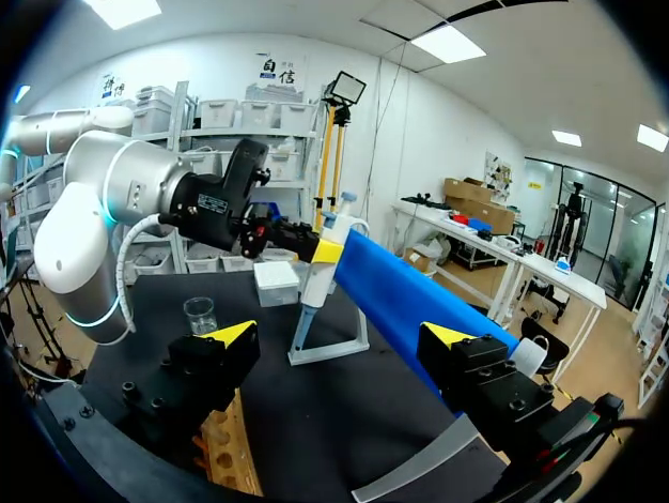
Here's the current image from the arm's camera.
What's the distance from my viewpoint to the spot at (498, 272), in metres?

~2.759 m

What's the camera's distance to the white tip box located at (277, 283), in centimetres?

~53.9 cm

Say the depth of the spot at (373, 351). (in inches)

~17.1 in

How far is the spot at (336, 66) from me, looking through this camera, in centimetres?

~187.6 cm

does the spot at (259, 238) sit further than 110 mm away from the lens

Yes

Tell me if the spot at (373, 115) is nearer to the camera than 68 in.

No

